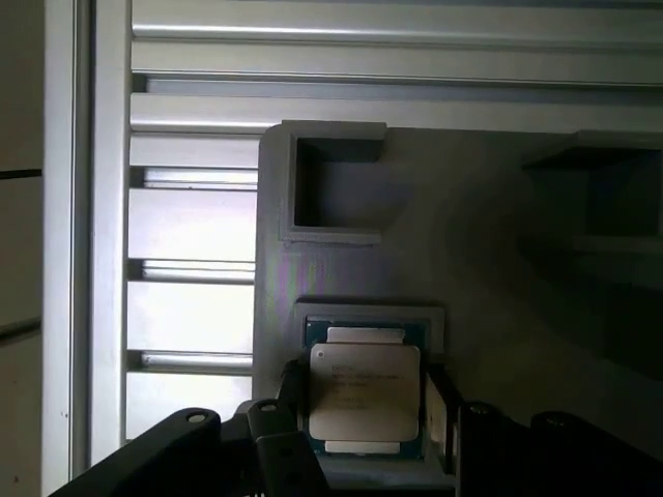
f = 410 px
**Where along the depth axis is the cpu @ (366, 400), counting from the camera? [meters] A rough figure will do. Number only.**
0.16

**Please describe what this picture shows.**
The picture shows a dark gripper around a processor with a metal lid, above a grey fixture with recessed pockets that rests on a slotted metal surface.

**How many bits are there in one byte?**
Eight bits

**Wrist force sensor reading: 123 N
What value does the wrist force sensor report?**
The wrist force sensor reports 123 N.

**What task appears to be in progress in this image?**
Picking or placing a computer processor

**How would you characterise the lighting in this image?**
The lighting is uneven, with a bright glare on the left and deep shadow on the right.

